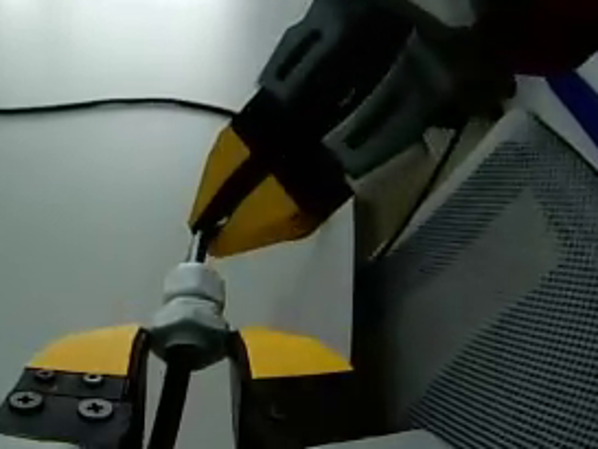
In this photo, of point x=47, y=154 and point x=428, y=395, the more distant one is point x=47, y=154.
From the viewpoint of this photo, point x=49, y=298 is 27.2 cm away.
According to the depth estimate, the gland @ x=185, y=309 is 12.2 cm from the camera.
